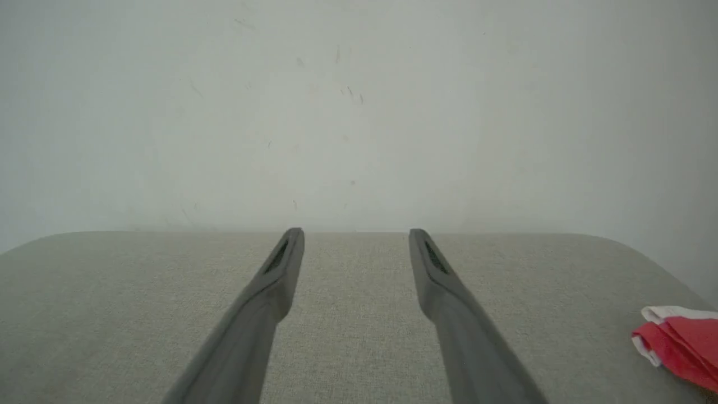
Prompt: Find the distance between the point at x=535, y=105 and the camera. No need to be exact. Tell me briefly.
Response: Depth: 43 cm.

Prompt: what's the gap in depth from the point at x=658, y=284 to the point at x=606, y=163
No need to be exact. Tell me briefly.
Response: 15 cm farther.

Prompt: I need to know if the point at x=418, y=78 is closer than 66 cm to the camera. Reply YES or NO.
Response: YES

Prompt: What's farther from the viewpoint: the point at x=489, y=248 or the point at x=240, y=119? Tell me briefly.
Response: It would be the point at x=240, y=119.

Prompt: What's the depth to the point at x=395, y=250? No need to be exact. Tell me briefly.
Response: 39 cm from the camera.

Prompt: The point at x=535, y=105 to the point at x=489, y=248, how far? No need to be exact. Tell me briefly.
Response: About 25 cm.

